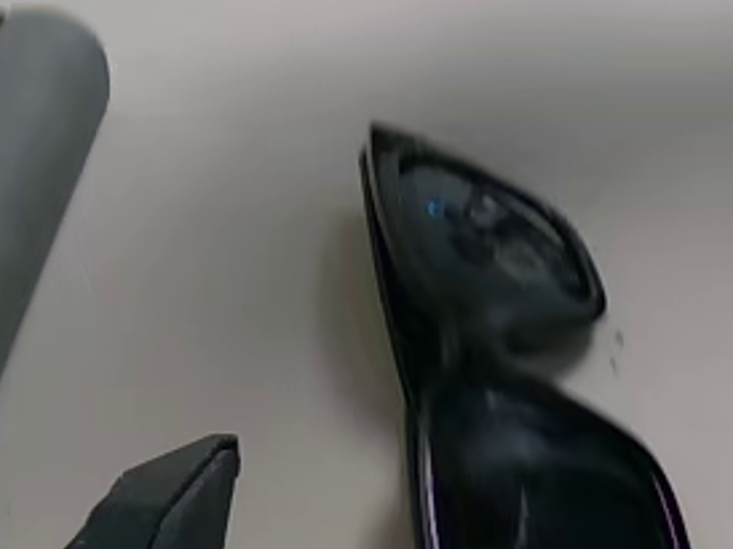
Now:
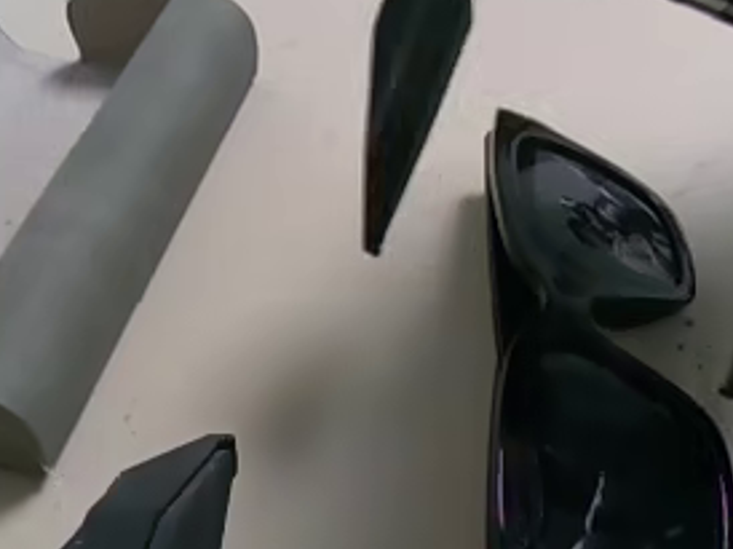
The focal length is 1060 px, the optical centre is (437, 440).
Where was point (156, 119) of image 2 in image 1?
[1, 160]
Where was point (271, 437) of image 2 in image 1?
hidden
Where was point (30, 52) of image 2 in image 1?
out of view
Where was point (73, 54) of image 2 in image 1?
out of view
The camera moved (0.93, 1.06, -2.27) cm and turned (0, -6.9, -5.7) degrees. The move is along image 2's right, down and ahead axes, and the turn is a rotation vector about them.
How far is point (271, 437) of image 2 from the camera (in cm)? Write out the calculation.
In image 1: hidden, so can't triangulate
Estimated depth ~ 23.8 cm
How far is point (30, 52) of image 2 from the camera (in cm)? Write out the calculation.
In image 1: out of view, so can't triangulate
Estimated depth ~ 32.1 cm
